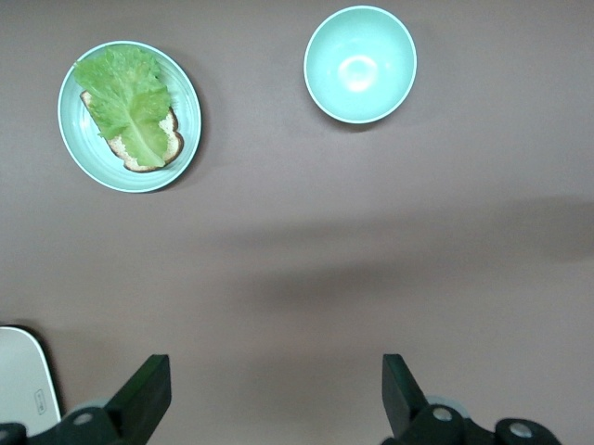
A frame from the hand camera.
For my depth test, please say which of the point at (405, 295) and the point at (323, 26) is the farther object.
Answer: The point at (405, 295)
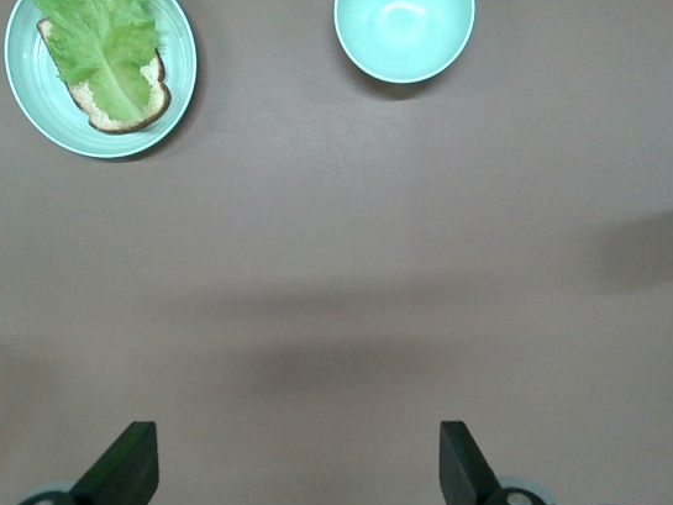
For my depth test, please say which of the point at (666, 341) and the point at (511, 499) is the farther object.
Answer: The point at (666, 341)
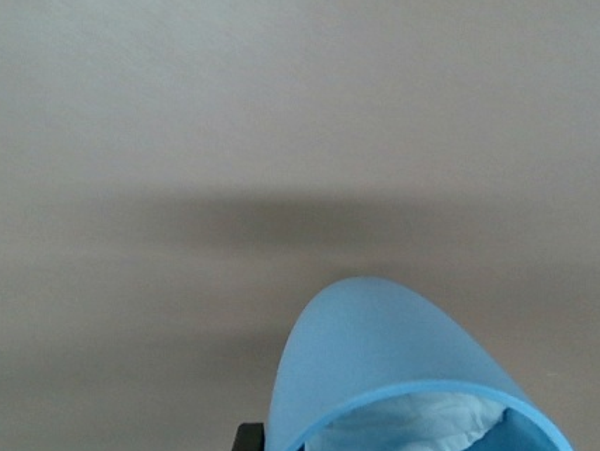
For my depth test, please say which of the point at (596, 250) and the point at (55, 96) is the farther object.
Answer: The point at (596, 250)
